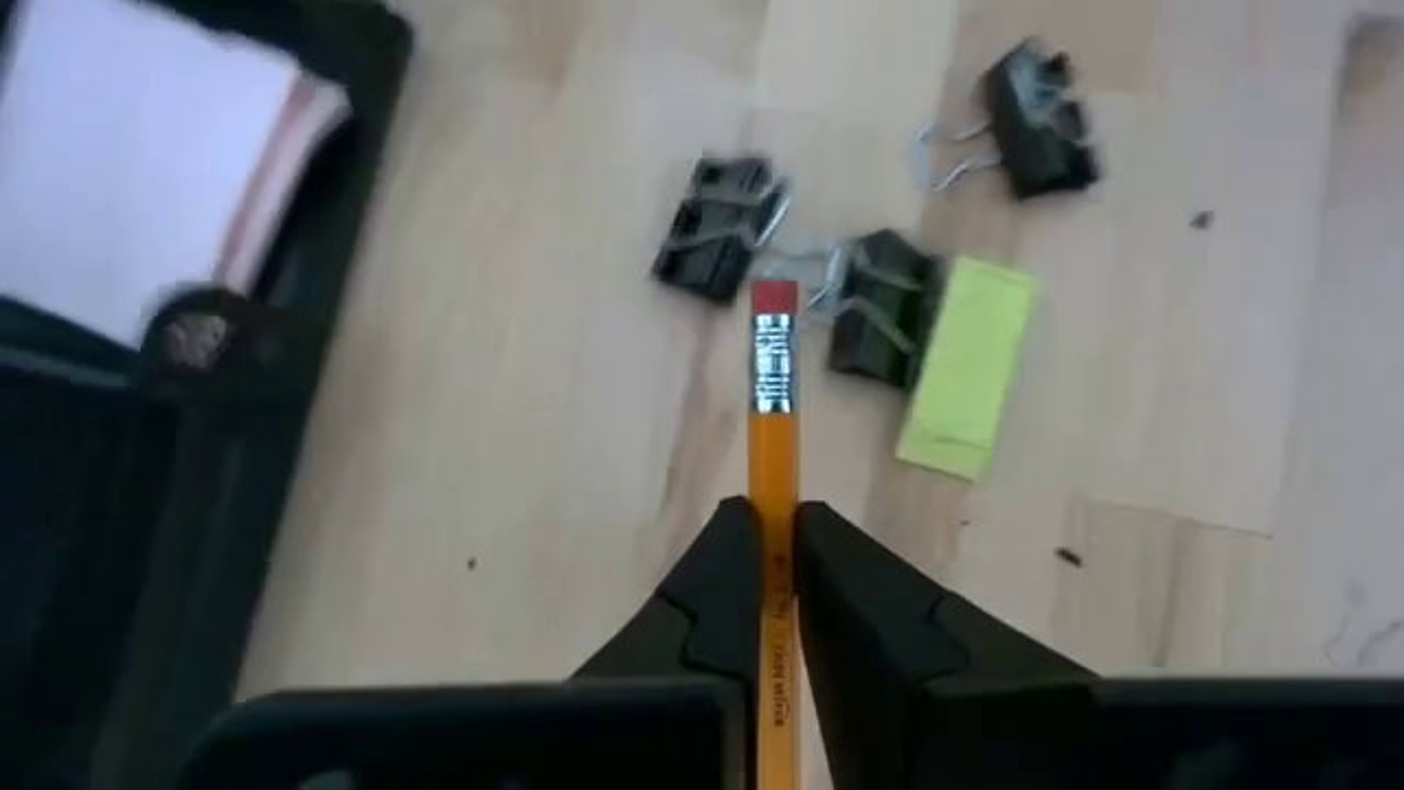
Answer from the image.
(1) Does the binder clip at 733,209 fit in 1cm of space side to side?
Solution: no
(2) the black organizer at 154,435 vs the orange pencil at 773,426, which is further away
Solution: the black organizer
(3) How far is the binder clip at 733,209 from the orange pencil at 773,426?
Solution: 8cm
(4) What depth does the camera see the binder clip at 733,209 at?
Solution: 16cm
